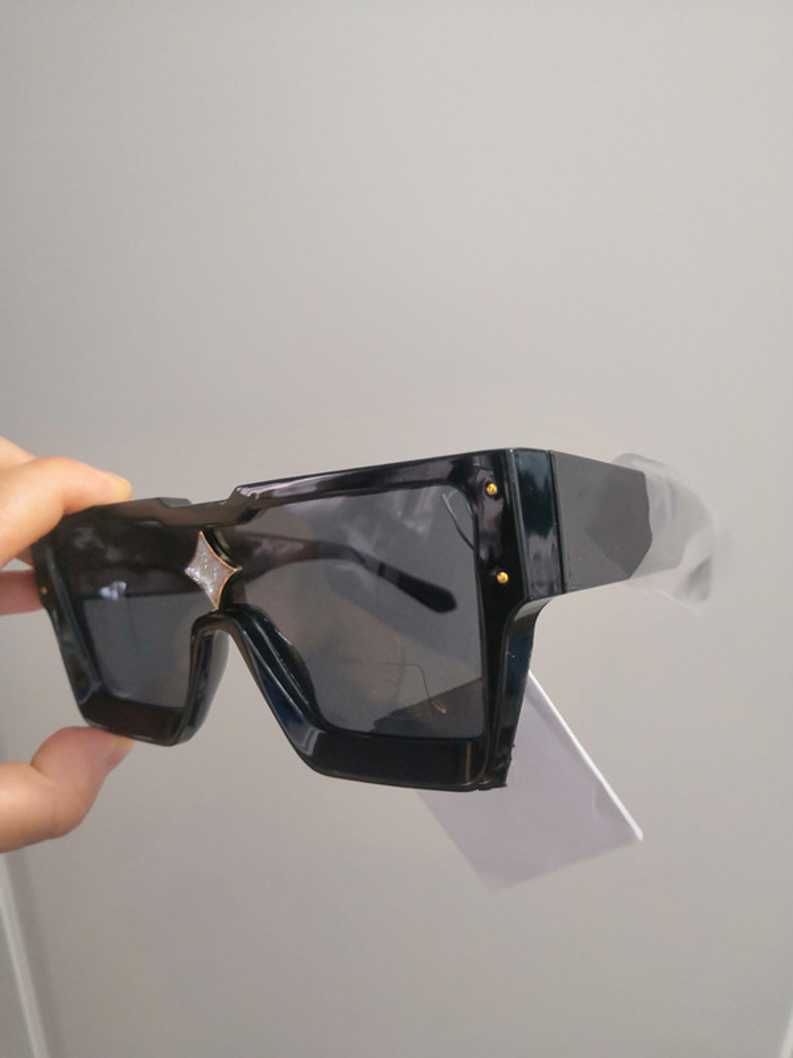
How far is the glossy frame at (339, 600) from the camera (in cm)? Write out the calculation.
Edges: (50, 624), (652, 542)
Real size ~ 16.4 cm
Size in the image = sqrt((652 - 50)**2 + (624 - 542)**2) = 608 px
Focal length ~ 820 px
Distance = focal length * real size / size in the image = 820 * 16.4 / 608 = 22.1 cm
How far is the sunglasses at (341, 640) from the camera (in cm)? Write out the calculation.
Edges: (51, 625), (653, 540)
Real size ~ 16.5 cm
Size in the image = sqrt((653 - 51)**2 + (625 - 540)**2) = 608 px
Distance = focal length * real size / size in the image = 820 * 16.5 / 608 = 22.3 cm
